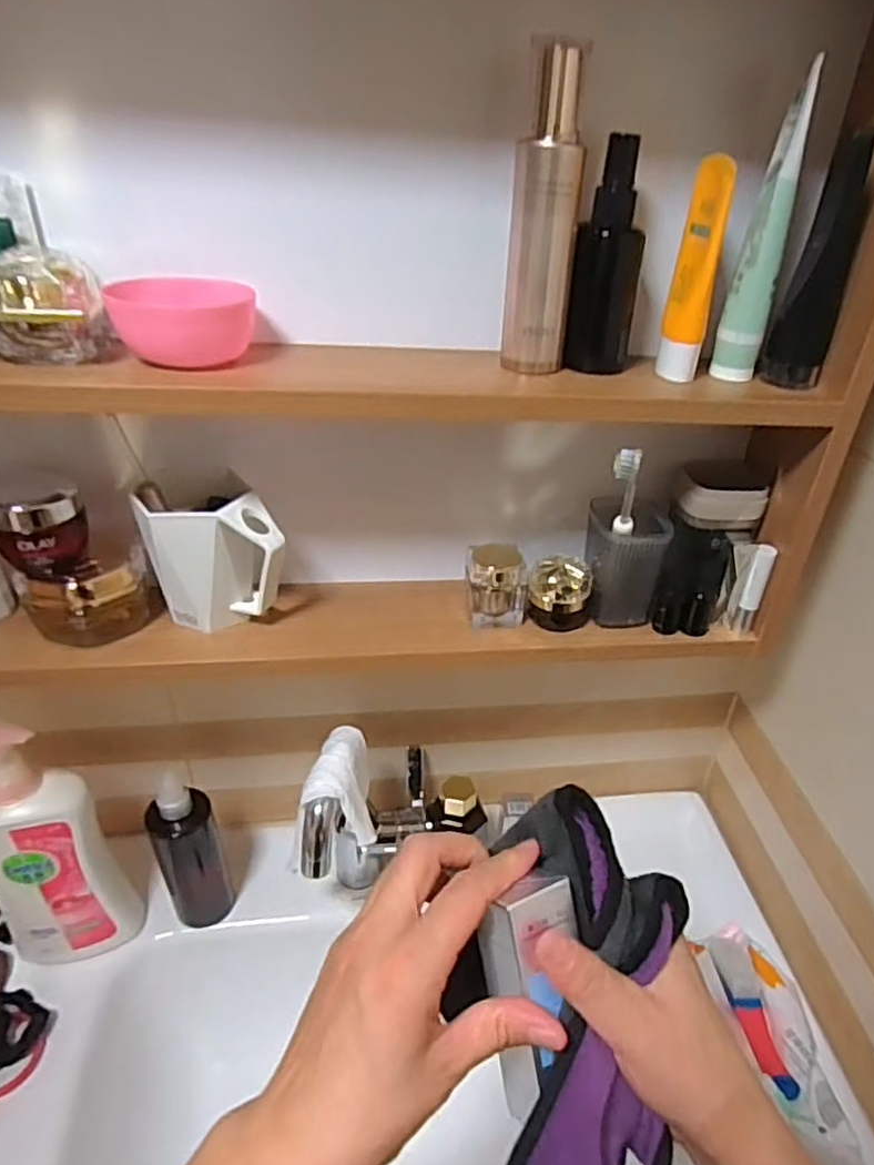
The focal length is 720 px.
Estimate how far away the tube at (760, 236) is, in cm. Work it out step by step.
Opposite edges: (819, 53), (737, 383)
Real span ≈ 21.9 cm
Apparent span = √((819 - 737)² + (383 - 53)²) = 340 px
Distance = focal length × real span / apparent span = 720 × 21.9 / 340 = 46.4 cm
